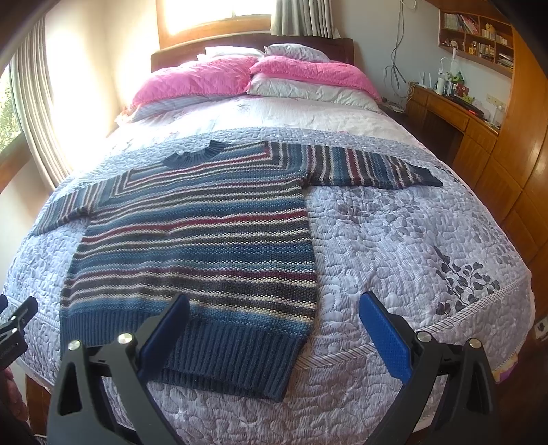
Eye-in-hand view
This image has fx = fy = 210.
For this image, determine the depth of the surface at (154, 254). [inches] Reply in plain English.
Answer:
From where the picture was taken, the surface at (154, 254) is about 12.2 in away.
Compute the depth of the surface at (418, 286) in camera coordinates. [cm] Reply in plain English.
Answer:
Measured from the camera, the surface at (418, 286) is 25.1 cm away.
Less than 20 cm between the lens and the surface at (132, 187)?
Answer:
no
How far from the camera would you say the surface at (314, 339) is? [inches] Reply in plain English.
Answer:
The surface at (314, 339) is at a depth of 9.0 in.
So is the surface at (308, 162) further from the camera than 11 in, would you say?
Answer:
yes
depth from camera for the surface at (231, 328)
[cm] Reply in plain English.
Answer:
The surface at (231, 328) appears at a camera distance of 24.1 cm.
